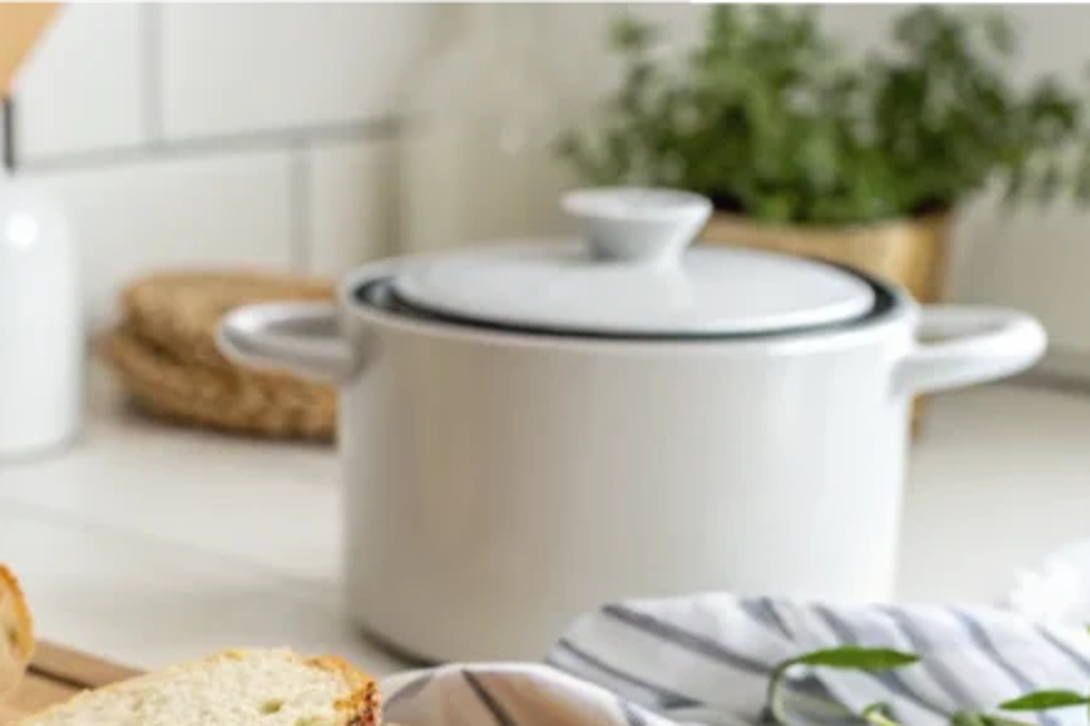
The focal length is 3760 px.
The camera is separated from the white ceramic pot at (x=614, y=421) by 1.18 m.
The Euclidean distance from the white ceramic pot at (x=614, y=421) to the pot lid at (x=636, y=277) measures 0.05 m.
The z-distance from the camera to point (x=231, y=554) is 1.40 m.
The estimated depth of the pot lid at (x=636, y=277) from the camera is 1.21 m.
